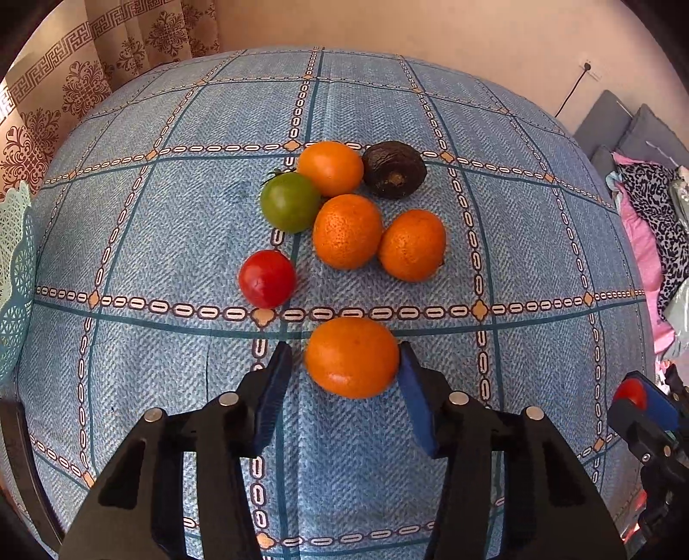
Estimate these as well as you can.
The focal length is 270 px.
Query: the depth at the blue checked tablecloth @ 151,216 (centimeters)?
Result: It's about 14.6 cm away.
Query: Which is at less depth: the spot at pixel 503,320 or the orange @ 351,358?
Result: the orange @ 351,358
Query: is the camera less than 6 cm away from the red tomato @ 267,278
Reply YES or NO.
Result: NO
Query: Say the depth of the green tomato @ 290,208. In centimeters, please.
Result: I'd say 13.3 cm.
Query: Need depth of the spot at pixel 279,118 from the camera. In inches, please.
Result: It's about 7.6 in away.
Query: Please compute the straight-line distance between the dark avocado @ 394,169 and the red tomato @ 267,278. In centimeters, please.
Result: They're about 9.9 cm apart.
